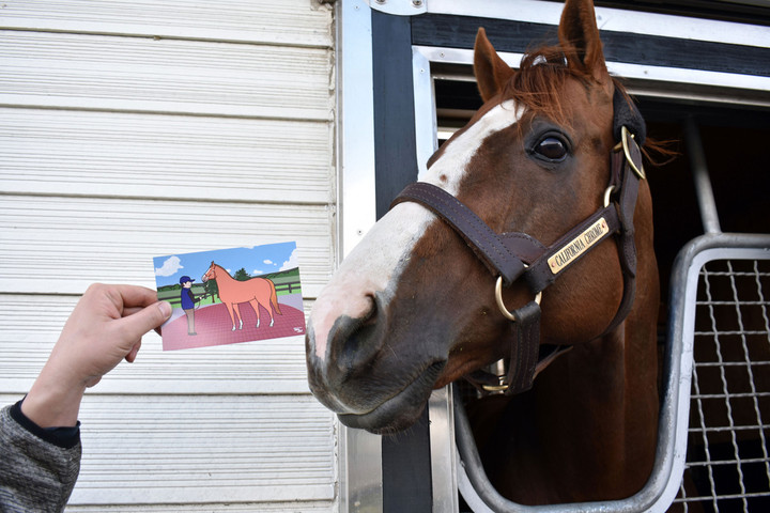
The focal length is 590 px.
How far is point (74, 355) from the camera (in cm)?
58.7
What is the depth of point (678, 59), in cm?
103.4
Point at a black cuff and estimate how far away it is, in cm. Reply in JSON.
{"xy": [47, 432], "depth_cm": 57.1}
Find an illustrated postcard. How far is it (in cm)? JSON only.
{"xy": [230, 295], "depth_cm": 68.9}
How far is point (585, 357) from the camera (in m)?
0.926
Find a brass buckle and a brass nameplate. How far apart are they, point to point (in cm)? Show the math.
Brass buckle: pixel (628, 152), depth ≈ 79.0 cm
Brass nameplate: pixel (579, 246), depth ≈ 73.2 cm
Offset across the image ≈ 15.2 cm
Depth offset = 79.0 - 73.2 = 5.8 cm
Straight-line distance = √(offset across the image² + depth offset²) = √(15.2² + 5.8²) = 16.3 cm
